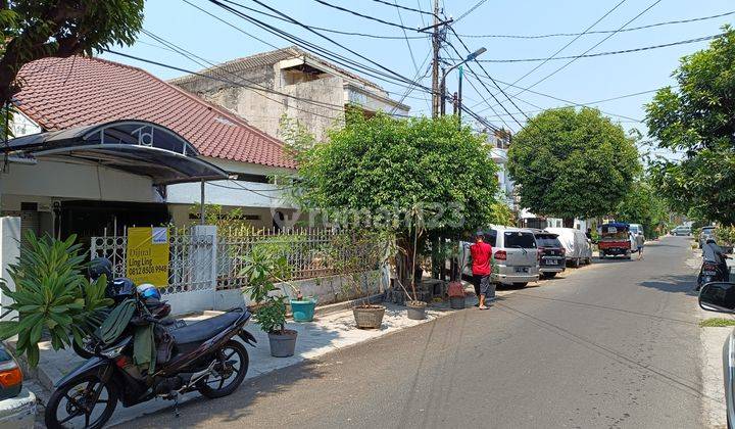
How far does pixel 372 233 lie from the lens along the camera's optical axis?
11.6 meters

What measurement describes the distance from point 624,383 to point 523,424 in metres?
2.05

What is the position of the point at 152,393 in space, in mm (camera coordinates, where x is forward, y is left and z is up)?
(4875, 2024, -1688)

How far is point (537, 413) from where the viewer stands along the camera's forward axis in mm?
4855

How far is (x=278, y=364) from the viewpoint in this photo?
22.6 feet

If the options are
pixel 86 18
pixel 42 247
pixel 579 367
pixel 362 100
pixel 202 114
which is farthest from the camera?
pixel 362 100

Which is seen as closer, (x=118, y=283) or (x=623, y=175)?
(x=118, y=283)

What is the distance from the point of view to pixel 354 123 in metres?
11.8

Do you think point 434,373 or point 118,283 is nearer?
point 118,283

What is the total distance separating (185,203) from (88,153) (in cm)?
433

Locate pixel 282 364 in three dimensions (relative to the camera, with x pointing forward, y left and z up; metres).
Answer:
(6.89, 1.14, -1.99)

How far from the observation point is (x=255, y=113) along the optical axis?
2288 cm

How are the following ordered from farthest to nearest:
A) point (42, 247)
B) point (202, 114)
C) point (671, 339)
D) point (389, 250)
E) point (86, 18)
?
point (202, 114), point (389, 250), point (671, 339), point (86, 18), point (42, 247)

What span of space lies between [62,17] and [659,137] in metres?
15.0

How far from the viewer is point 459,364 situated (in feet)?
22.1

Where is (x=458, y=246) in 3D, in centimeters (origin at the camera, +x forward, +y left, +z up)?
(1262, -223, -78)

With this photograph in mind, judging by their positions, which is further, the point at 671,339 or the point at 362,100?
the point at 362,100

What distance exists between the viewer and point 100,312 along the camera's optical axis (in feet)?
15.5

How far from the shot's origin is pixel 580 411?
495 centimetres

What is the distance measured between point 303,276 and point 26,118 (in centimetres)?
639

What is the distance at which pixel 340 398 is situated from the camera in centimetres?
537

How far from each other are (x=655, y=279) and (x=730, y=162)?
6.52 m

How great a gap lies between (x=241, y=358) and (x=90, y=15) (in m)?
4.01
